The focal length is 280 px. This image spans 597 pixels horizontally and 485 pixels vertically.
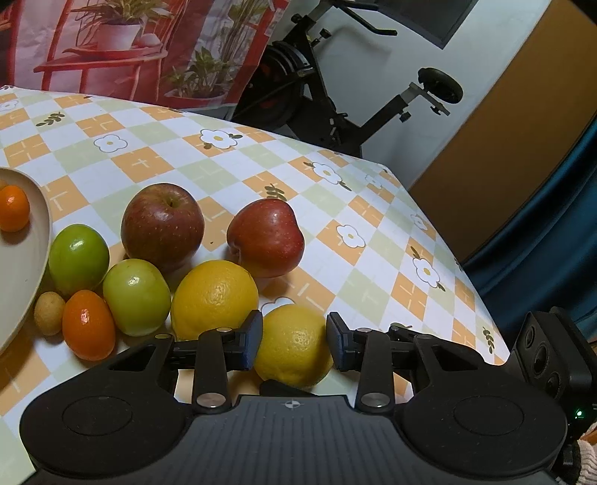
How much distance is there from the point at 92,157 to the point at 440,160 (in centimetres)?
88.0

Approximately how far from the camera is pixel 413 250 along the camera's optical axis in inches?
16.05

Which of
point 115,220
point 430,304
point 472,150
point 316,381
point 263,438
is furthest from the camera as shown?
point 472,150

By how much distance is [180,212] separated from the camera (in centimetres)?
17.9

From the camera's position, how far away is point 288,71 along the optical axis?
3.614 feet

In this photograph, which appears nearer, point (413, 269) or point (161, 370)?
point (161, 370)

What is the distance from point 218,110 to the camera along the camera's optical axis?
1.137 metres

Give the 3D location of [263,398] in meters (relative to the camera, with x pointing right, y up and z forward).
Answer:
(-0.007, -0.037, 0.063)

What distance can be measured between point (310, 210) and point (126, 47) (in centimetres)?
77.2

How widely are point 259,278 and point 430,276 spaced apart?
0.274m

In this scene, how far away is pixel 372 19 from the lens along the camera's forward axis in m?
1.024

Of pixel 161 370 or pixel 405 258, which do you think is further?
pixel 405 258

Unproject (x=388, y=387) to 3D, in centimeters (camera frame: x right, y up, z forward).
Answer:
(2.5, -3.6, 6.5)

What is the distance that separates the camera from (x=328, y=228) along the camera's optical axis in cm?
34.1

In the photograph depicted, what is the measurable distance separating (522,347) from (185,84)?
116.1 centimetres

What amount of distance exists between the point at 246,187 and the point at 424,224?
14.18 inches

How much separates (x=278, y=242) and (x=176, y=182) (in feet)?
0.479

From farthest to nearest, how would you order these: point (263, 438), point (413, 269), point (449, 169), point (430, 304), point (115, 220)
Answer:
point (449, 169) > point (413, 269) > point (430, 304) > point (115, 220) > point (263, 438)

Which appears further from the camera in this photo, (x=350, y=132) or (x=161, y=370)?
(x=350, y=132)

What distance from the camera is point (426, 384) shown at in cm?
6.8

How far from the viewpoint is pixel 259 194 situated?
322 mm

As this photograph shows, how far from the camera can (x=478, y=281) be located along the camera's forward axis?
0.795 metres

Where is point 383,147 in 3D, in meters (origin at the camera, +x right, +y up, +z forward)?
(0.480, 0.556, 1.356)
